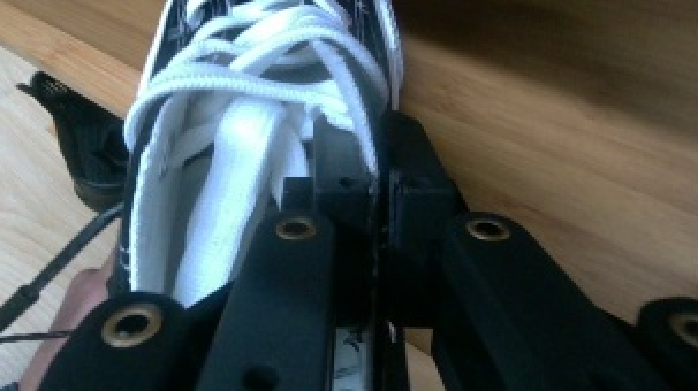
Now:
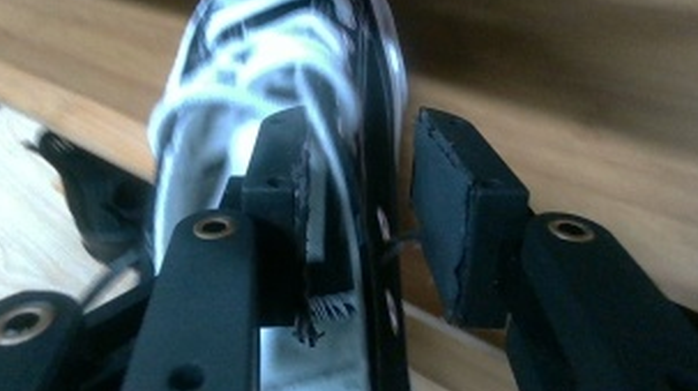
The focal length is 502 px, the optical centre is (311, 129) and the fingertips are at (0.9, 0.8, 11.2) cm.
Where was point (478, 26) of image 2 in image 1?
out of view
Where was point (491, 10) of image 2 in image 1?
out of view
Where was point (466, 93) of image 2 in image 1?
[472, 62]
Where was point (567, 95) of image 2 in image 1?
[579, 72]
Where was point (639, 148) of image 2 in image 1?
[649, 132]
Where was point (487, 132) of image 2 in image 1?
[491, 104]
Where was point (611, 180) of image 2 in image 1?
[618, 163]
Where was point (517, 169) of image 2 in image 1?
[520, 145]
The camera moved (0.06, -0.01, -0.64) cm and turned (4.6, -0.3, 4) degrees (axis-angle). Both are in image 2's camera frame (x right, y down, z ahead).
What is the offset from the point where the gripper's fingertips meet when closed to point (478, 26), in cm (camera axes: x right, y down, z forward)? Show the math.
Same point in image 1: out of view, so can't triangulate
Estimated depth ≈ 22.6 cm
Right of the camera = (x - centre x) × depth / focal length = (478 - 311) × 22.6 / 502 = 7.5 cm
Down from the camera = (y - centre y) × depth / focal length = (26 - 129) × 22.6 / 502 = -4.6 cm
From the fingertips = (right, down, depth) - fingertips = (7.5, -4.6, 22.6) - (0.9, 0.8, 11.2) = (6.6, -5.4, 11.4) cm
Would closing now pinch that exact spot? no
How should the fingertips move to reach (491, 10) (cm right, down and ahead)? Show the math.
Same point in image 1: out of view, so can't triangulate
Estimated depth ≈ 23.1 cm
Right of the camera = (x - centre x) × depth / focal length = (491 - 311) × 23.1 / 502 = 8.3 cm
Down from the camera = (y - centre y) × depth / focal length = (10 - 129) × 23.1 / 502 = -5.5 cm
From the fingertips = (right, down, depth) - fingertips = (8.3, -5.5, 23.1) - (0.9, 0.8, 11.2) = (7.4, -6.3, 11.9) cm
Would closing now pinch that exact spot? no
